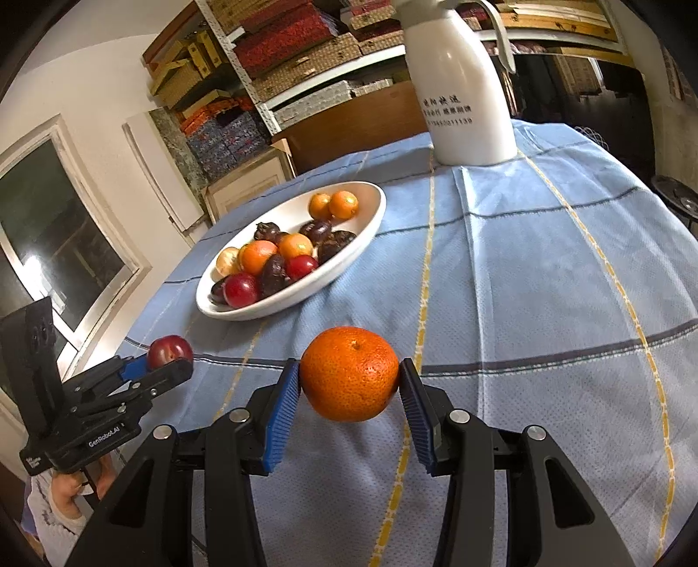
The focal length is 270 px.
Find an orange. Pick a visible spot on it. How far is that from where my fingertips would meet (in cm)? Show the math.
Where the fingertips would meet: pixel (353, 371), depth ≈ 12.9 cm
Orange: pixel (349, 374), depth ≈ 10.6 cm
Ahead = object depth - fingertip depth = 10.6 - 12.9 = -2.3 cm
Right of the fingertips ≈ -0.2 cm
Down from the fingertips ≈ -0.5 cm
Total distance = √(ahead² + right² + down²) = √((-2.3)² + (-0.2)² + (-0.5)²) = 2.4 cm
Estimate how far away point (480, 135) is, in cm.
29.0
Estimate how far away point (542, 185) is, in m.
0.234
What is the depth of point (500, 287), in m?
0.171
